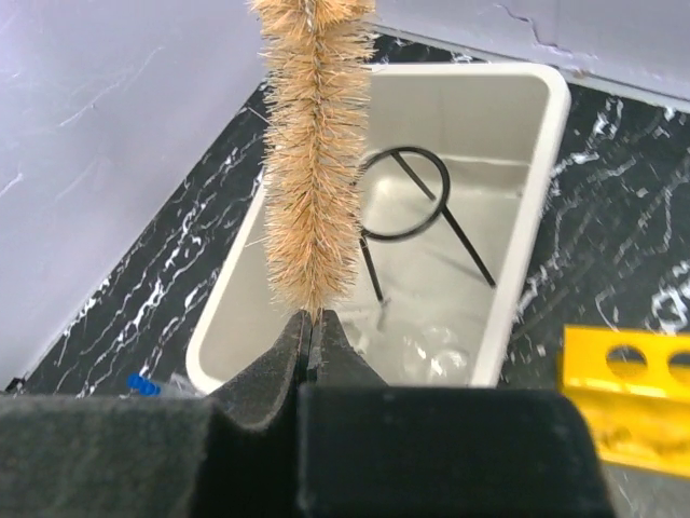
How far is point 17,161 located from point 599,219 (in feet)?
2.07

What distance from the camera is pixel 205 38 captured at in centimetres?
63.5

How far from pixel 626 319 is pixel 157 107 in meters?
0.60

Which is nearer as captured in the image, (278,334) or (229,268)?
(229,268)

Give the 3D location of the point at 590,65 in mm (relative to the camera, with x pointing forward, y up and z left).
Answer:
(475, 196, -248)

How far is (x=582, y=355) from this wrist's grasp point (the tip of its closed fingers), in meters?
0.22

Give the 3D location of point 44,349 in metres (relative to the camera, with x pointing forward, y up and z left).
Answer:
(0.632, -0.124, 0.415)

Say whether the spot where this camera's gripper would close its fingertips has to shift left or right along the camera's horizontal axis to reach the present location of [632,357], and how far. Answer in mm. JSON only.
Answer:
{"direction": "right", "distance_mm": 188}

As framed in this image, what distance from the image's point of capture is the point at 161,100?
63.2 centimetres

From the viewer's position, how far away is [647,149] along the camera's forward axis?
0.42 meters

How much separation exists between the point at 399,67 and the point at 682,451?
1.123 feet

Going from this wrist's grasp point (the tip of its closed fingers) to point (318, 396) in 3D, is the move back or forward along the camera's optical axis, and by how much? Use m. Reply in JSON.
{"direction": "back", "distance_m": 0.113}

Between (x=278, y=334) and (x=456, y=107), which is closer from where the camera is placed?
(x=456, y=107)

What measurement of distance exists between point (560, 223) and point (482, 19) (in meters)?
0.26

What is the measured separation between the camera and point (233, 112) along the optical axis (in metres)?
0.67

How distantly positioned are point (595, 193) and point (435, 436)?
1.491 feet

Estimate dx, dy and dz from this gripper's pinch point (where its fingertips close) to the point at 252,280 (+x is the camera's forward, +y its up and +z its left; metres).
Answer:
(0.230, 0.002, 0.065)

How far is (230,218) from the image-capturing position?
585 millimetres

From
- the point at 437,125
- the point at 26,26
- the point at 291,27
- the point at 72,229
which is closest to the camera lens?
the point at 291,27

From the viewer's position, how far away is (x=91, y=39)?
21.20 inches

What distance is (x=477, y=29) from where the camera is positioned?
54.0cm

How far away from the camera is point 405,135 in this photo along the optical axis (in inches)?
17.51

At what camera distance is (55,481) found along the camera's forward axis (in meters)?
0.03

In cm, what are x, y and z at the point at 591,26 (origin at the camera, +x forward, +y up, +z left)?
(44.7, 22.2, -23.5)

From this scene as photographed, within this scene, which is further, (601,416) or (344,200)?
(601,416)

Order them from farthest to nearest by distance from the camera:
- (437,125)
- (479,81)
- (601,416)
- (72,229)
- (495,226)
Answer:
(72,229) > (495,226) > (437,125) > (479,81) > (601,416)

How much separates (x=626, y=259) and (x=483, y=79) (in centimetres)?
19.3
